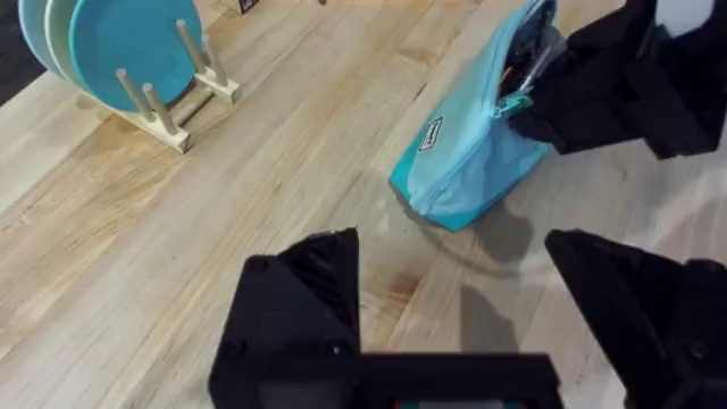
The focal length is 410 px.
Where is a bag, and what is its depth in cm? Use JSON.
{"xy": [468, 158], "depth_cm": 29.9}
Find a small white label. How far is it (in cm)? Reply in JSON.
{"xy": [433, 128], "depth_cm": 34.8}
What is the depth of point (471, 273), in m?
0.342
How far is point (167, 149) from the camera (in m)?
0.372
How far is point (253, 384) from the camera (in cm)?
9.8
